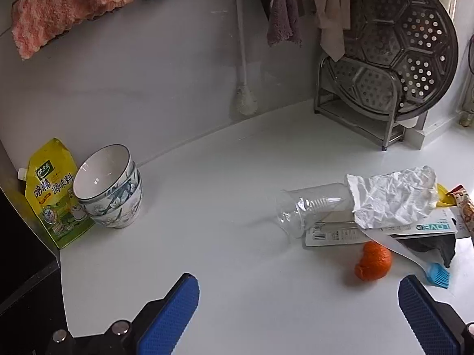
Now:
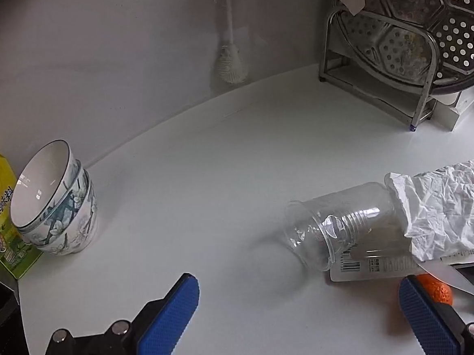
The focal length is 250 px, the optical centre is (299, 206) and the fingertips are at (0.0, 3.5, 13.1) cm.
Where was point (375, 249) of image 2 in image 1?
[336, 226]
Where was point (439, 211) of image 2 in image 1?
[383, 199]
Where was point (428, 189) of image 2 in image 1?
[374, 185]
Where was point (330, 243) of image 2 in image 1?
[303, 219]
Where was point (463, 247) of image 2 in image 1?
[397, 222]
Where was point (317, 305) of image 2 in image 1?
[294, 263]
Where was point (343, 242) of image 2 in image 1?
[314, 220]
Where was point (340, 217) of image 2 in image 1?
[309, 201]
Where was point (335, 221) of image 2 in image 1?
[305, 203]
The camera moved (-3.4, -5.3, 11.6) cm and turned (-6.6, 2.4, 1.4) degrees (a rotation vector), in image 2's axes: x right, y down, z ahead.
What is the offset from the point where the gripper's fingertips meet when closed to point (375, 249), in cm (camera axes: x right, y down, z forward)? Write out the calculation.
Same point in image 1: (336, 226)
Lens distortion: small
Corrected for the turn = (336, 226) rotated by (6.6, -2.4, -1.4) degrees = (325, 196)
Shift in y = 196 − 249 = -53 px
Pixels from centre = 196 − 206 = -10 px
Depth = (focal length × move down − pixels from centre × move ahead) ÷ shift = (250 × (-5.3) − (-10) × 11.6) ÷ (-53) = (-1325 − (-116)) ÷ (-53) = -1209 ÷ (-53) = 22.8 cm
Right of the camera ≈ 7.3 cm
Down from the camera ≈ 4.1 cm
From the fingertips = (right, down, depth) − fingertips = (7.3, 4.1, 22.8) − (0.0, 3.5, 13.1) = (7.3, 0.6, 9.7) cm
Is that point where the fingertips would close? no
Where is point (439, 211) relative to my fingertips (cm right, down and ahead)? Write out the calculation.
Same point in image 1: (383, 199)
Lens distortion: too large to triangulate
Estimated depth ≈ 20.3 cm
Right of the camera ≈ 12.9 cm
Down from the camera ≈ 0.5 cm
From the fingertips = (right, down, depth) − fingertips = (12.9, 0.5, 20.3) − (0.0, 3.5, 13.1) = (12.9, -3.0, 7.2) cm
Is that point where the fingertips would close? no
